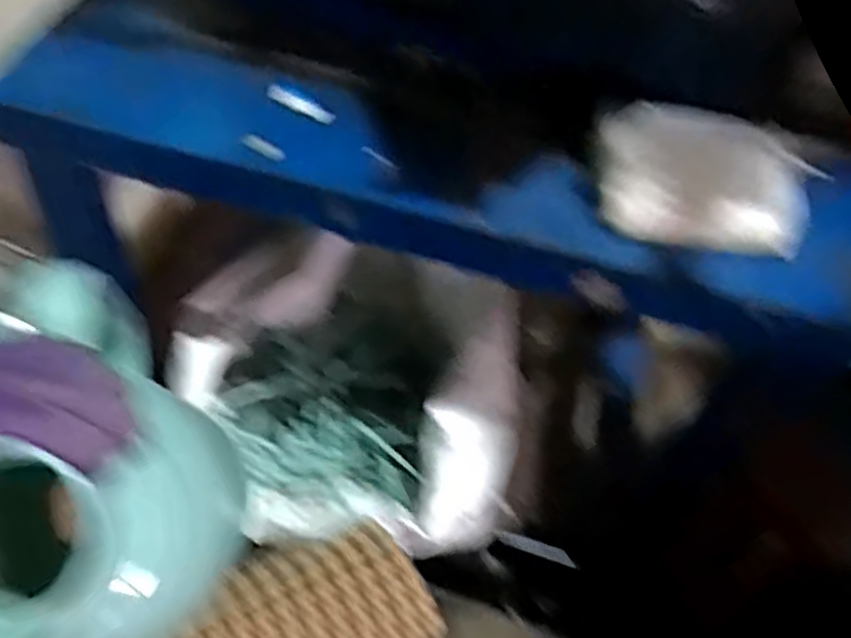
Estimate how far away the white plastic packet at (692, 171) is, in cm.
48.9
